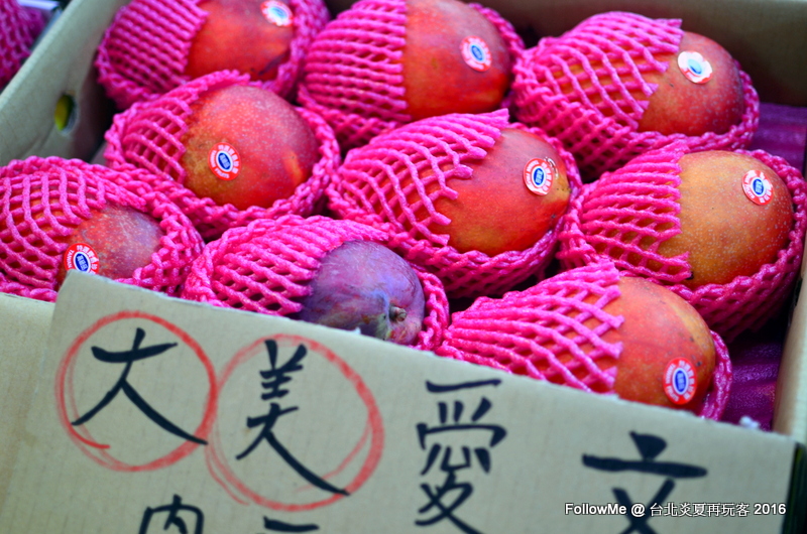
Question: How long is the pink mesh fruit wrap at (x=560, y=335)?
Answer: The length of the pink mesh fruit wrap at (x=560, y=335) is about 5.5in.

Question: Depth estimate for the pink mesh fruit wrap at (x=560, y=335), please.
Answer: The pink mesh fruit wrap at (x=560, y=335) is at a depth of 18.7in.

